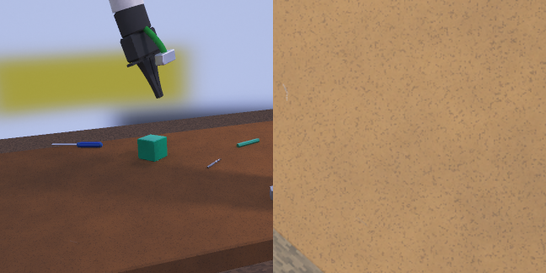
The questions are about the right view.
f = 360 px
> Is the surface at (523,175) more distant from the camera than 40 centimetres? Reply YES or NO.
NO
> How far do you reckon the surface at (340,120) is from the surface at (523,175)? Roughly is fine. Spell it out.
eleven centimetres
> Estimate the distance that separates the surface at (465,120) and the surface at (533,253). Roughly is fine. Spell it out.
eight centimetres
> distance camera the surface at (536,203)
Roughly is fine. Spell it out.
seventeen centimetres
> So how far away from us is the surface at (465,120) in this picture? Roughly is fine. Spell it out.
nineteen centimetres
